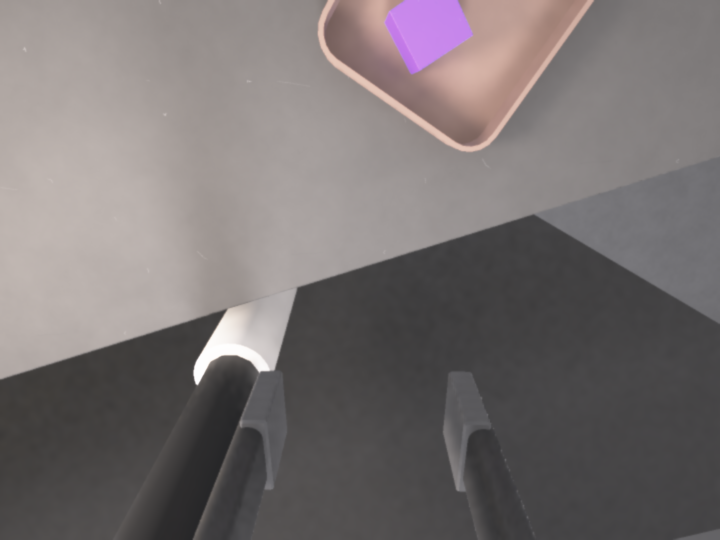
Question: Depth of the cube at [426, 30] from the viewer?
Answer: approximately 34.3cm

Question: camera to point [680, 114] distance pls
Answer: approximately 42.2cm

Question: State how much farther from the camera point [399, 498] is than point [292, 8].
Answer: approximately 14.7cm

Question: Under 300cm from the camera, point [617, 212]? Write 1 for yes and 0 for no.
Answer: 1

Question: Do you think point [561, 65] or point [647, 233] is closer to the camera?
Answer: point [561, 65]

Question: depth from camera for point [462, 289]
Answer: approximately 96.8cm

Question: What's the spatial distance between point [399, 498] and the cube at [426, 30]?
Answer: approximately 51.6cm

